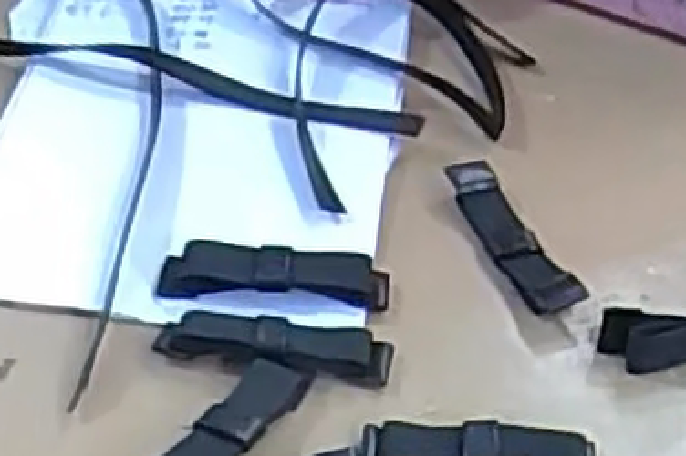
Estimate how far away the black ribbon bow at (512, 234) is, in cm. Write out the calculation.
Endpoints: (451, 164), (567, 312)
Physical size ≈ 6.2 cm
Size in pixels = √((567 - 451)² + (312 - 164)²) = 188 px
Focal length ≈ 1230 px
Distance = focal length × physical size / size in pixels = 1230 × 6.2 / 188 = 40.6 cm
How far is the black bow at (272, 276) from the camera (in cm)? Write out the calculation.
Endpoints: (161, 268), (390, 282)
Physical size ≈ 7.1 cm
Size in pixels = √((390 - 161)² + (282 - 268)²) = 229 px
Distance = focal length × physical size / size in pixels = 1230 × 7.1 / 229 = 38.1 cm
